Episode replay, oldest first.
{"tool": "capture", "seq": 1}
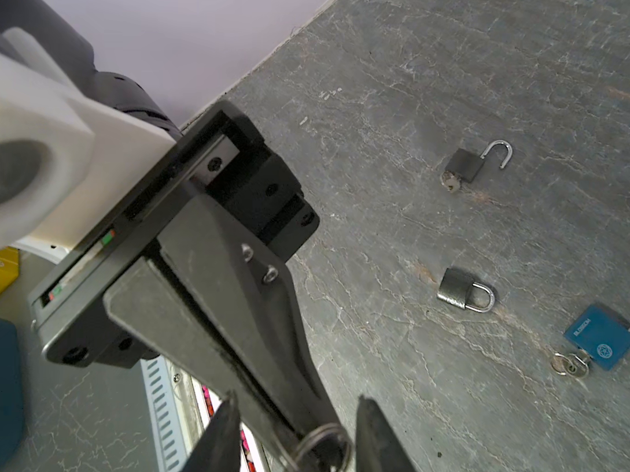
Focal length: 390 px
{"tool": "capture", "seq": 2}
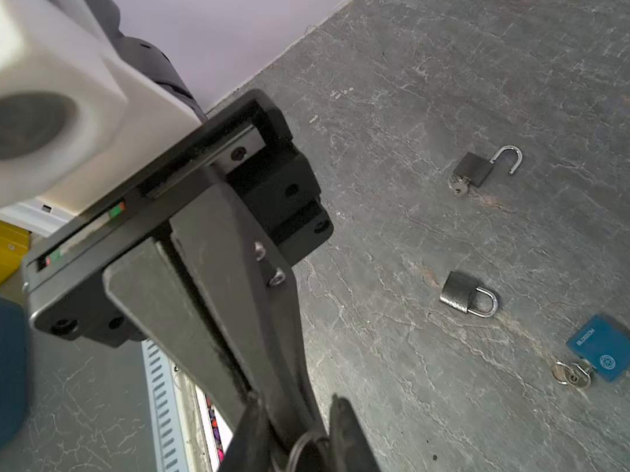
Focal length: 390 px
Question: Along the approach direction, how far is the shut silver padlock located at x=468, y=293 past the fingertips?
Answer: About 24.3 centimeters.

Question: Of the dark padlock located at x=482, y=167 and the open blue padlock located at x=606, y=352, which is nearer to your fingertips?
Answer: The open blue padlock is the closer one.

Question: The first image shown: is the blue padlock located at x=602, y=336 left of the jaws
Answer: No

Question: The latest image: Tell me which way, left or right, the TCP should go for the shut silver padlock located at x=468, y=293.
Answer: Right, as far as I can tell.

